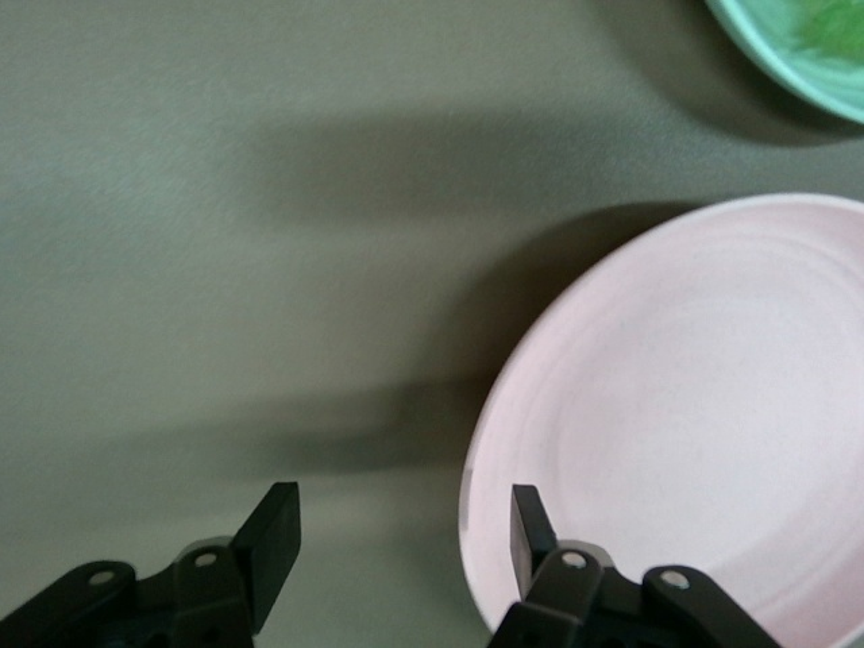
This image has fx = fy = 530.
### how far sideways is the pink plate near <702, 420> from the tool tip
right: 117 millimeters

### distance camera the pink plate near <702, 420>
209 millimeters

